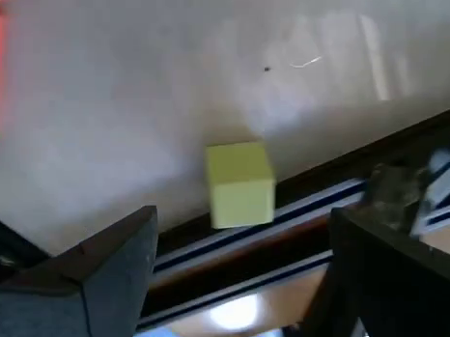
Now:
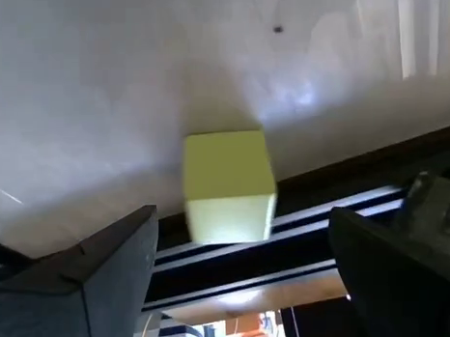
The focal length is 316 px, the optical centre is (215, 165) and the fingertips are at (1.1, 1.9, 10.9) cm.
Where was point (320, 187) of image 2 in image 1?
[308, 181]
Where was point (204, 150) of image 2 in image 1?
[220, 154]
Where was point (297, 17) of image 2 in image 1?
[280, 60]
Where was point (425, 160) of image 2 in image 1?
[380, 158]
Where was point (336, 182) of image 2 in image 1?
[320, 178]
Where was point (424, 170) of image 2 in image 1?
[379, 163]
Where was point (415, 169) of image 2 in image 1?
[373, 164]
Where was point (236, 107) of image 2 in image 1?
[242, 124]
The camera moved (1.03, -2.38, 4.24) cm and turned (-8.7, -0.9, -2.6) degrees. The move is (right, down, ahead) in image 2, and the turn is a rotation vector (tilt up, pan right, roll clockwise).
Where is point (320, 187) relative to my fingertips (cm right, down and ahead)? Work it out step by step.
In image 1: (308, 181)
Lens distortion: small
With the camera's turn undone = (308, 181) rotated by (8.7, 0.9, 2.6) degrees = (314, 137)
Disparity in y = 137 - 187 = -50 px
Pixels from centre = 137 - 165 = -28 px
Depth = (focal length · move down - pixels from centre · move ahead) / disparity = (316 · (-2.38) - (-28) · 4.24) / (-50) = (-752.08 - (-118.72)) / (-50) = -633.36 / (-50) = 12.7 cm
Right of the camera = (x - centre x) · depth / focal length = (320 - 215) · 12.7 / 316 = 4.2 cm
Down from the camera = (y - centre y) · depth / focal length = (187 - 165) · 12.7 / 316 = 0.9 cm
From the fingertips = (right, down, depth) - fingertips = (4.2, 0.9, 12.7) - (1.1, 1.9, 10.9) = (3.1, -1.0, 1.8) cm
Would closing now pinch that exact spot? no
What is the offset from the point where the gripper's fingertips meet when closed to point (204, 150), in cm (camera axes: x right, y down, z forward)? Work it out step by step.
In image 1: (220, 154)
Lens distortion: small
With the camera's turn undone = (220, 154) rotated by (8.7, 0.9, 2.6) degrees = (227, 106)
Disparity in y = 106 - 150 = -44 px
Pixels from centre = 106 - 165 = -59 px
Depth = (focal length · move down - pixels from centre · move ahead) / disparity = (316 · (-2.38) - (-59) · 4.24) / (-44) = (-752.08 - (-250.16)) / (-44) = -501.92 / (-44) = 11.4 cm
Right of the camera = (x - centre x) · depth / focal length = (204 - 215) · 11.4 / 316 = -0.4 cm
Down from the camera = (y - centre y) · depth / focal length = (150 - 165) · 11.4 / 316 = -0.5 cm
From the fingertips = (right, down, depth) - fingertips = (-0.4, -0.5, 11.4) - (1.1, 1.9, 10.9) = (-1.5, -2.4, 0.5) cm
Would closing now pinch that exact spot? no
